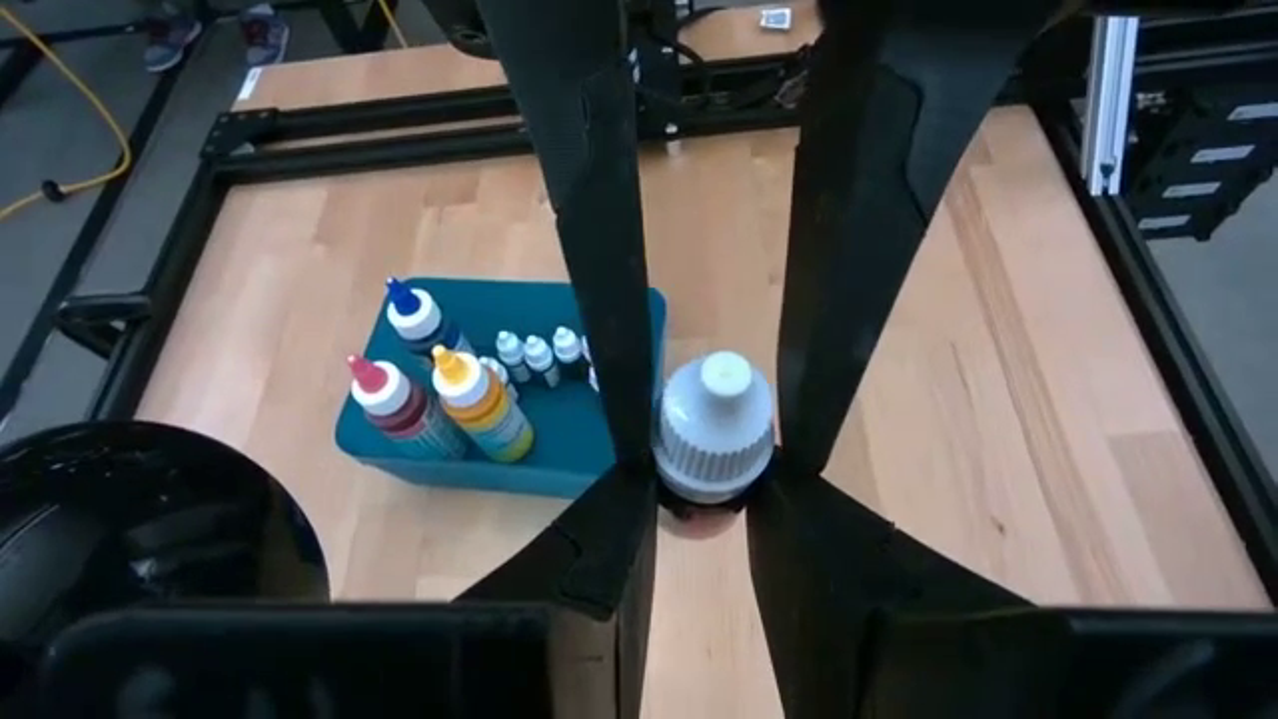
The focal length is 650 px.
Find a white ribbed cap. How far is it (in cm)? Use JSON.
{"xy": [711, 448], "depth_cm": 8.3}
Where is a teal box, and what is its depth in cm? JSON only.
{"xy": [490, 306], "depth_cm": 42.3}
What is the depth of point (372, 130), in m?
0.598
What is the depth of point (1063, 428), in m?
0.393
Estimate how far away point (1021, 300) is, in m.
0.440
